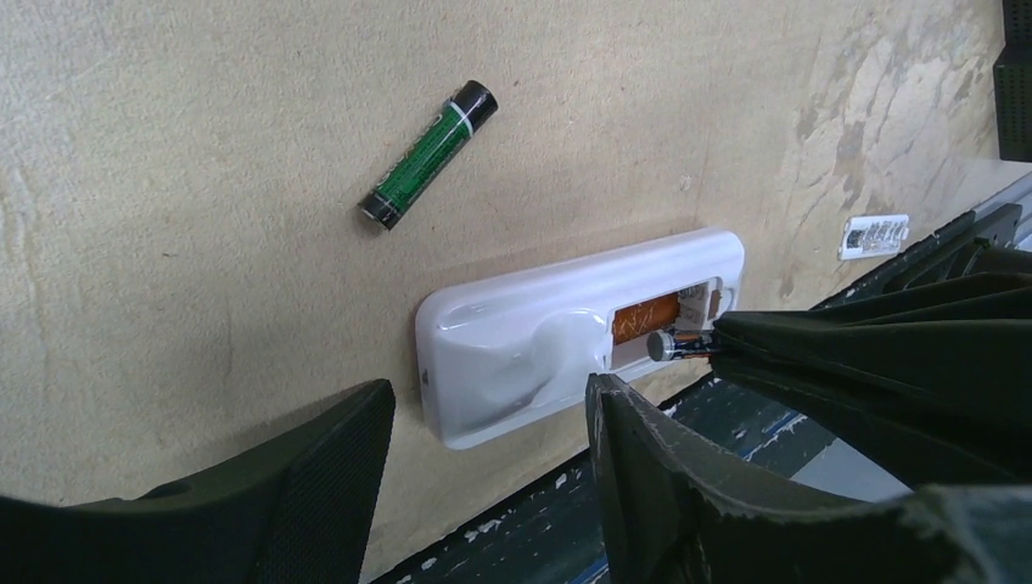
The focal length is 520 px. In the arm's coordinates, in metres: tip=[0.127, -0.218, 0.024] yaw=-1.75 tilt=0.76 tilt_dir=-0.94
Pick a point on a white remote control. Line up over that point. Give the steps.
White remote control: pixel (536, 347)
Where the gripper would land: (495, 382)
Gap right in the image ~ 0.013 m
Gap up in the image ~ 0.008 m
Image right, in the arm's axes = (cos(yaw), sin(yaw)) = (cos(-1.75), sin(-1.75)) = (-0.178, -0.984)
Image up, in the arm's axes = (-sin(yaw), cos(yaw)) = (0.984, -0.178)
Move = gap right * image right + gap up * image up = 0.013 * (-0.178, -0.984) + 0.008 * (0.984, -0.178) = (0.006, -0.014) m
Target = tip + move = (0.127, -0.218) + (0.006, -0.014) = (0.133, -0.232) m
Distance to move = sqrt(0.006**2 + (-0.014)**2) = 0.015 m
Already lined up (within 0.02 m)? 0.015 < 0.02, so yes
